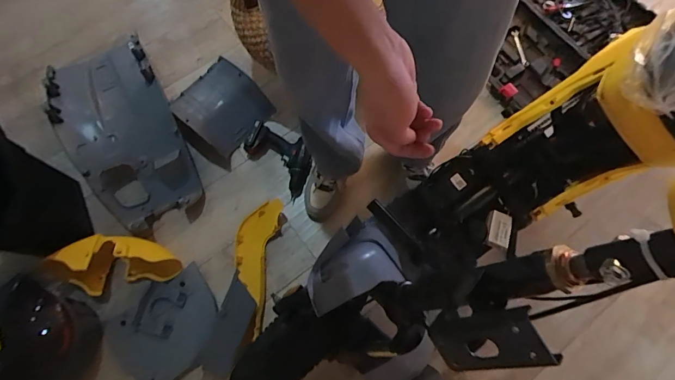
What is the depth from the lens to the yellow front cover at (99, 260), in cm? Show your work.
Opposite edges: (51, 276), (167, 249)
True span across the line of sight ≈ 32.5 cm
Span in the image = √((167 − 51)² + (276 − 249)²) = 119 px
Focal length ≈ 380 px
Distance = focal length × true span / span in the image = 380 × 32.5 / 119 = 103.8 cm
